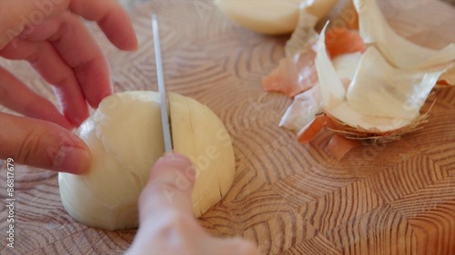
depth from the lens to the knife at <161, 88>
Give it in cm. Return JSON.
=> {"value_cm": 44.1}
